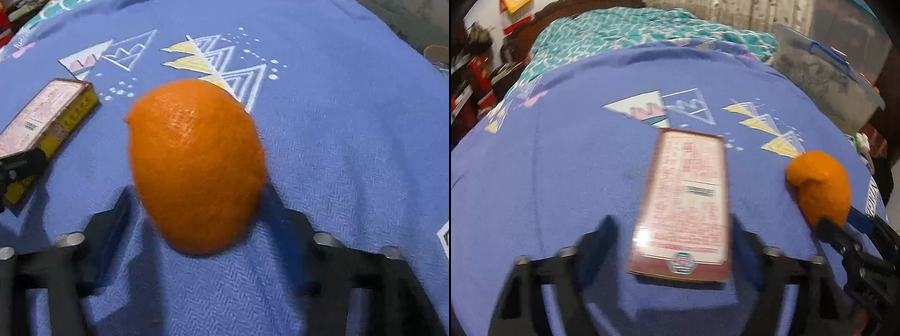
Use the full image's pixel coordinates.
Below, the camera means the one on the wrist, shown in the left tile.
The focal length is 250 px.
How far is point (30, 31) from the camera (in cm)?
47.7
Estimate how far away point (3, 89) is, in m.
0.295
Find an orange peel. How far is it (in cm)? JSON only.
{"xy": [198, 167], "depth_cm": 9.7}
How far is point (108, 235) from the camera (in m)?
0.080
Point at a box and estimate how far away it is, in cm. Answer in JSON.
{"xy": [44, 118], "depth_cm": 17.0}
